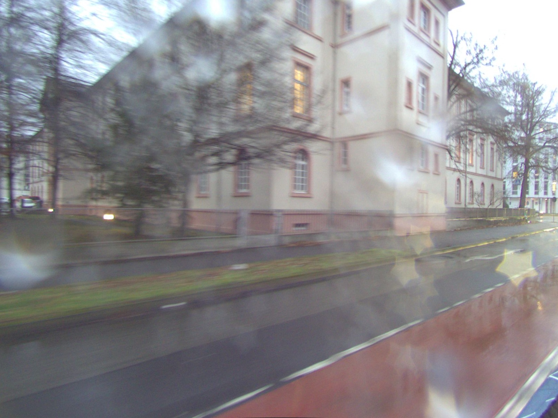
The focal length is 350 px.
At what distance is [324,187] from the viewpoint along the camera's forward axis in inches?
714

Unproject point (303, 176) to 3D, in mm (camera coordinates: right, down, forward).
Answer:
(1268, -1596, 17439)

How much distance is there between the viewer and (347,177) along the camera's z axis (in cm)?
1791

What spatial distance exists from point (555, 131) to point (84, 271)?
143 ft

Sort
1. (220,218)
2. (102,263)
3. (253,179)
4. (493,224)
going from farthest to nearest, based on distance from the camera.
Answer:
(493,224), (220,218), (253,179), (102,263)

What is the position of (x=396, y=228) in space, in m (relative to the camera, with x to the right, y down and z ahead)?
(5.35, 0.87, 15.78)

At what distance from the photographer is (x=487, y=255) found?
36.6 ft

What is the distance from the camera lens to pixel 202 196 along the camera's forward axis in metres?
20.3

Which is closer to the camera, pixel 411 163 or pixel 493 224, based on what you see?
pixel 411 163

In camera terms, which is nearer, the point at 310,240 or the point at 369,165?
the point at 310,240

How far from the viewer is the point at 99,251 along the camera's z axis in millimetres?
8166

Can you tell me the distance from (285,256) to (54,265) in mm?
5399

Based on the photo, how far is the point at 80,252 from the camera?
26.0 ft

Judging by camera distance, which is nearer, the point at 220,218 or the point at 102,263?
the point at 102,263

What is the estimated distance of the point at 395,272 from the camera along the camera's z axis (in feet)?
52.2

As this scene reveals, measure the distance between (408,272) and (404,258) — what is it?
702 centimetres

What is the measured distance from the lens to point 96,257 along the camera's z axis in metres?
8.14

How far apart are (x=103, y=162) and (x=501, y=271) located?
45.4 ft

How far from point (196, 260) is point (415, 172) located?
12.5 metres

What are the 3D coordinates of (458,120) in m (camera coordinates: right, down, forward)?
(12.27, -5.79, 23.41)

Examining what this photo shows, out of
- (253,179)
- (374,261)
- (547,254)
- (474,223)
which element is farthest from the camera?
(474,223)

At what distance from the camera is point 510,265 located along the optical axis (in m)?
9.15

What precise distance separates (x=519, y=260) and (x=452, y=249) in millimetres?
2677
